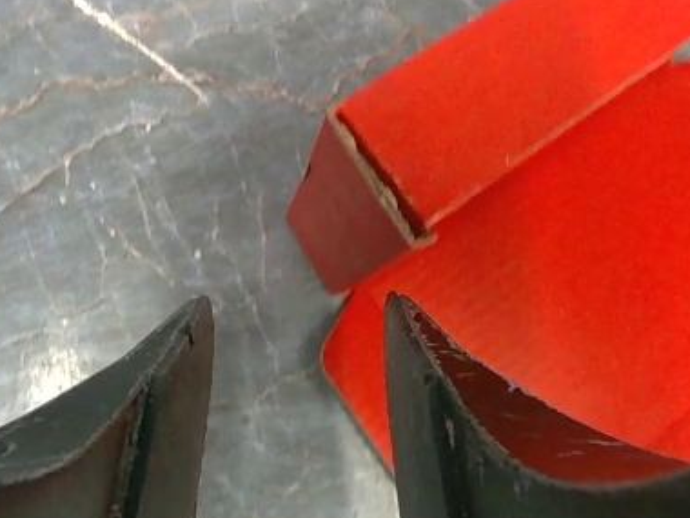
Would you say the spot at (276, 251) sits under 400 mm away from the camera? yes
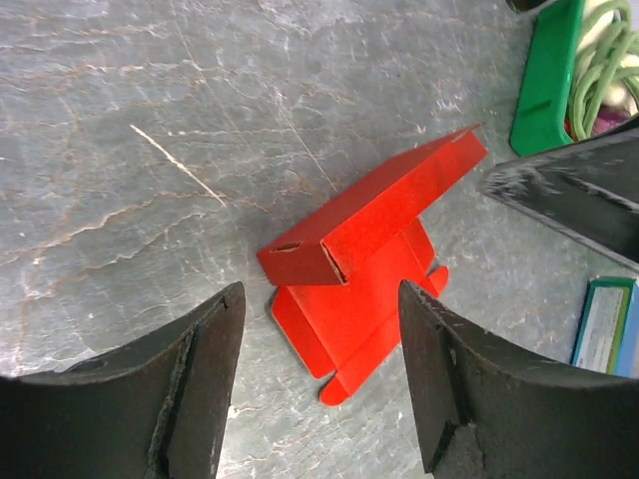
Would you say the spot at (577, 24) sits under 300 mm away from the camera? no
